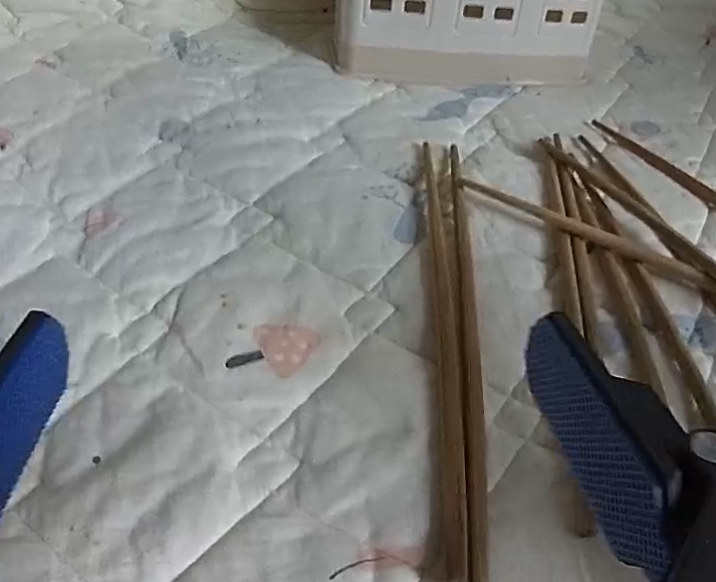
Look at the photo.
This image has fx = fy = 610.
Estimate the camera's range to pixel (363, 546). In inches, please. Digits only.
7.4

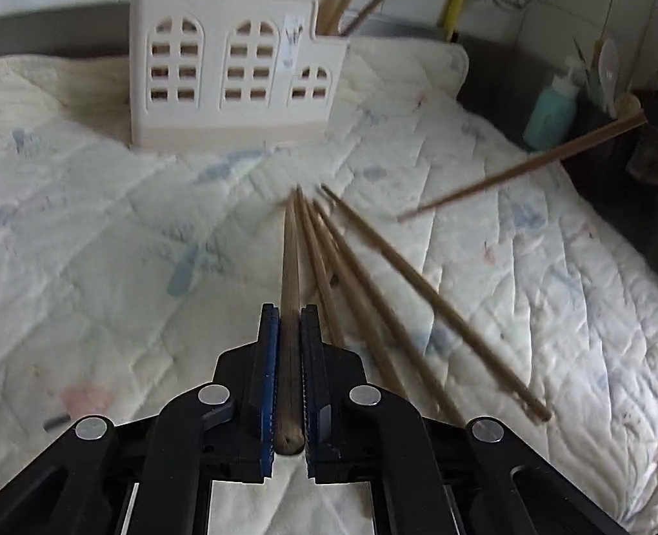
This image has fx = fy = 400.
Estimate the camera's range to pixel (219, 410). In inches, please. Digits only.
3.0

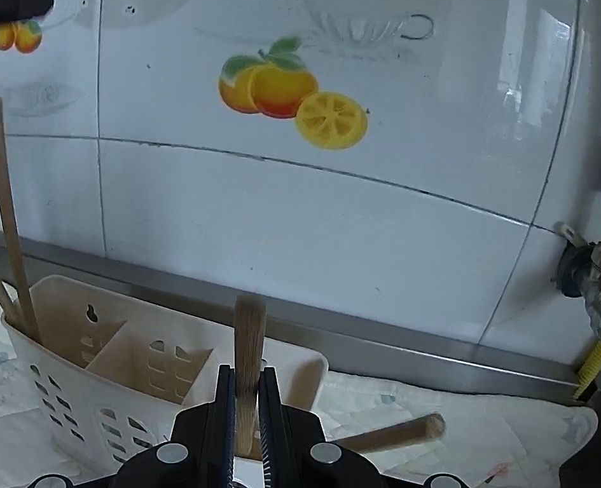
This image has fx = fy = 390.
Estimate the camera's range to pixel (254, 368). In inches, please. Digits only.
4.6

